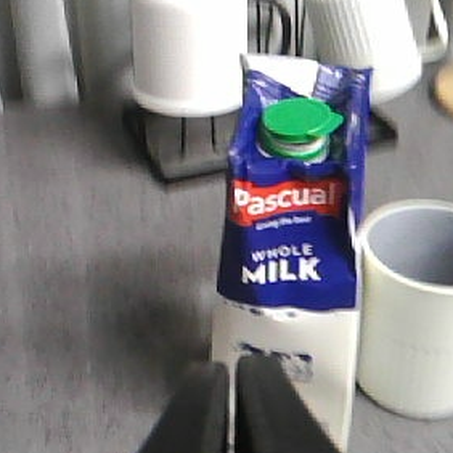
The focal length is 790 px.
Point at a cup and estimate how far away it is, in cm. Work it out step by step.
Location: (439, 262)
Endpoints: (434, 418), (439, 201)
Size in the image = sqrt((439 - 434)**2 + (418 - 201)**2) = 217 px
Real size ~ 12.4 cm
Depth = focal length * real size / size in the image = 790 * 12.4 / 217 = 45.1 cm
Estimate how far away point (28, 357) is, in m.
0.479
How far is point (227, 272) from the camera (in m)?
0.360
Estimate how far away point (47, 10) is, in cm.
70.7
